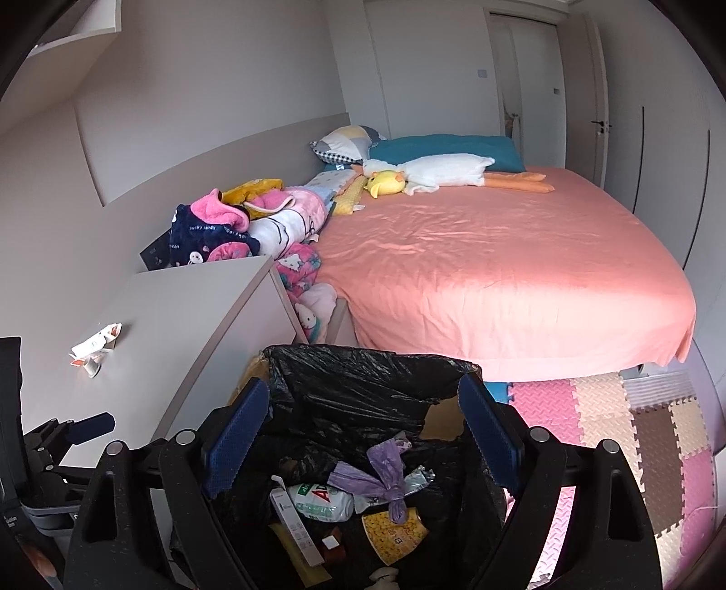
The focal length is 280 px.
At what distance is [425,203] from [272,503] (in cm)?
128.2

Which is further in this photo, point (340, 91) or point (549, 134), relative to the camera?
point (549, 134)

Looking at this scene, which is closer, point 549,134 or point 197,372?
point 197,372

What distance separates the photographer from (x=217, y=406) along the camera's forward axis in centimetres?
32.1

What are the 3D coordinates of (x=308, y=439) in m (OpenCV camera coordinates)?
(-0.093, 0.228, 0.428)

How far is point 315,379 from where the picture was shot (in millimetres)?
412

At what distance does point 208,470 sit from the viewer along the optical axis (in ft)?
0.207

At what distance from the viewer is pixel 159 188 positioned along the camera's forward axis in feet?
2.071

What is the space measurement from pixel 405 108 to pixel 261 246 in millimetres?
2457

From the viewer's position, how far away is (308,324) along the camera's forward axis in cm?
62.8

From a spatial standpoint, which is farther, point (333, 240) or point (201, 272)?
point (333, 240)

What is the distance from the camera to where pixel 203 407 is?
0.969 ft

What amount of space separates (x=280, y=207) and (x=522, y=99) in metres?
3.880

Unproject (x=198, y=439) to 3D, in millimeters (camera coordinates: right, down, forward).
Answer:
(-52, 42, 69)

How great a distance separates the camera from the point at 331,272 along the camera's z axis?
0.884 m

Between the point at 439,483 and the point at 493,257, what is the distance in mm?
705

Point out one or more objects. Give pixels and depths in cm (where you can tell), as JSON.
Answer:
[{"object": "plush duck", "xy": [386, 182], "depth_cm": 135.5}, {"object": "black bag", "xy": [363, 359], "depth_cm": 36.7}, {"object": "pink-sheeted bed", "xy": [499, 263], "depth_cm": 80.5}, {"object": "flattened white carton", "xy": [98, 341]}]

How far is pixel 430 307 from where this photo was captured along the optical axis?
31.85 inches
